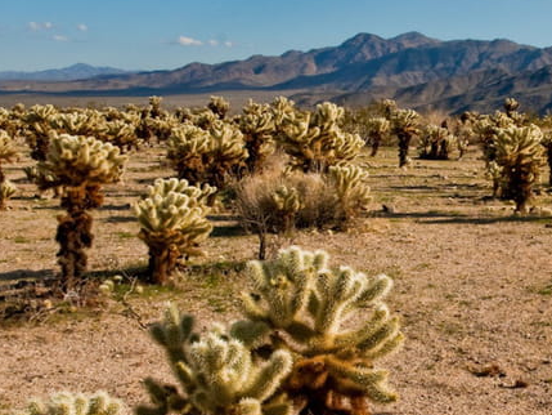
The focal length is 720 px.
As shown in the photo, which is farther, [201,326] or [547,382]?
[201,326]

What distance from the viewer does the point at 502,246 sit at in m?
16.1

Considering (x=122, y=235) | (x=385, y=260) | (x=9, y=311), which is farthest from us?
(x=122, y=235)

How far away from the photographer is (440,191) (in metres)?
24.3

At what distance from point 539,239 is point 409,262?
3925 mm

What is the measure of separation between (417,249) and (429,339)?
18.0 feet

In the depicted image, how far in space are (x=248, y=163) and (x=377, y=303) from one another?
693 inches

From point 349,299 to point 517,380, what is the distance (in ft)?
14.1

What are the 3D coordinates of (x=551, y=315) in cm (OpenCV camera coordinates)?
(454, 177, 1135)

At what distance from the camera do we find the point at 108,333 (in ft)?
38.1

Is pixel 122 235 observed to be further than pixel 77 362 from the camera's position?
Yes

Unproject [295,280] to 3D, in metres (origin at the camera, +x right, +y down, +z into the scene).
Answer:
(0.17, 0.61, 6.00)

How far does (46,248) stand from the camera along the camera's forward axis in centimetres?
1711

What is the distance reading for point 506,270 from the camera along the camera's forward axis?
1414 centimetres

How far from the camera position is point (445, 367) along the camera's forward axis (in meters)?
9.66

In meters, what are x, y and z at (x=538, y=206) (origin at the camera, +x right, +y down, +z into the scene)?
(7.85, -0.03, 20.73)

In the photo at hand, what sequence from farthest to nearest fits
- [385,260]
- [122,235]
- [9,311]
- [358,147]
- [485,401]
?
[358,147] → [122,235] → [385,260] → [9,311] → [485,401]

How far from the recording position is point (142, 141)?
141 feet

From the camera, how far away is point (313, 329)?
5898 millimetres

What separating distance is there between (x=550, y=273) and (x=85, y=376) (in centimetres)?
879

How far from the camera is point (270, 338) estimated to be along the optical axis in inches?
234

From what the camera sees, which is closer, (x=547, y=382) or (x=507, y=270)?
(x=547, y=382)

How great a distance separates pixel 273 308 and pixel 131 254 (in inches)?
417
